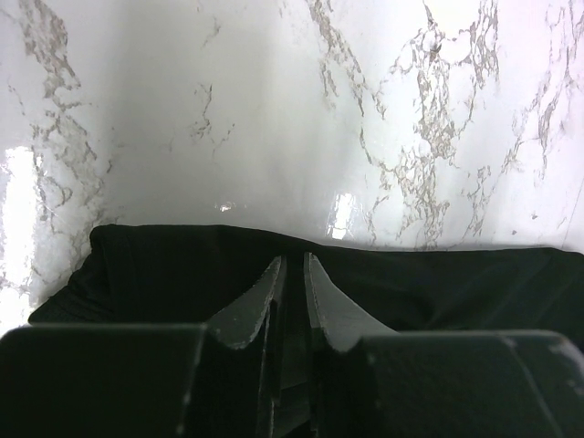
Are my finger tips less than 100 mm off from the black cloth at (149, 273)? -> yep
